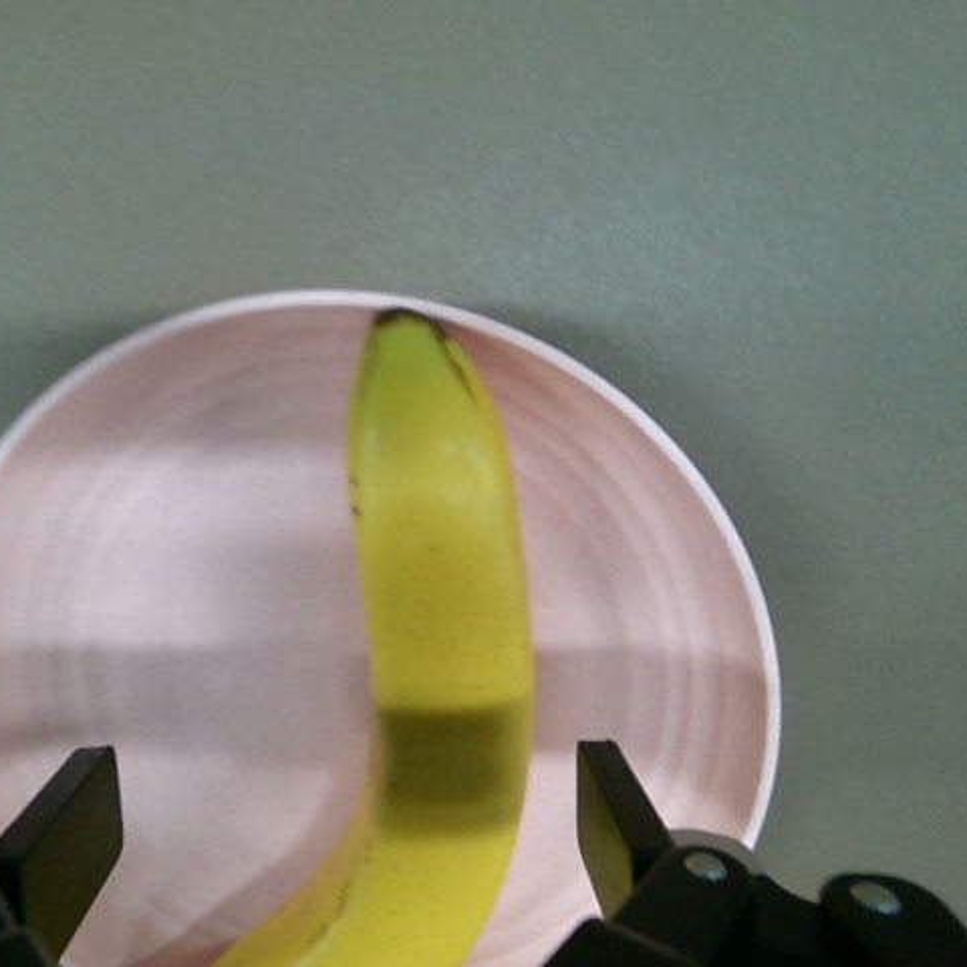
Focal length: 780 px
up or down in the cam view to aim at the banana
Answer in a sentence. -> As shown by the wrist cam, the gripper reaches the banana in aim by moving down.
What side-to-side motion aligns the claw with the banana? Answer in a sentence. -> Centering the tool tip on the banana calls for a sideways translation of 1.1 cm right.
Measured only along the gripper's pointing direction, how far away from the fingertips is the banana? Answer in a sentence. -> For the fingertips to be even with the banana, the arm must advance 0.6 cm.
